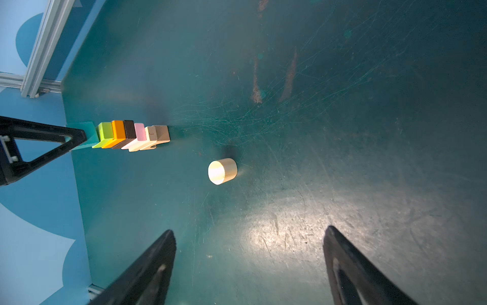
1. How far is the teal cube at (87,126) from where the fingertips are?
27.2cm
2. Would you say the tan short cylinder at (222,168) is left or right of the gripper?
left
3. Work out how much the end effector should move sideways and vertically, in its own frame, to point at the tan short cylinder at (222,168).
left by 2.8cm, down by 4.7cm
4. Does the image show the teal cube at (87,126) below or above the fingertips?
above
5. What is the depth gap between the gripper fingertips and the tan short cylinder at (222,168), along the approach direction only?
12.7cm
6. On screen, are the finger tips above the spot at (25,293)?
yes
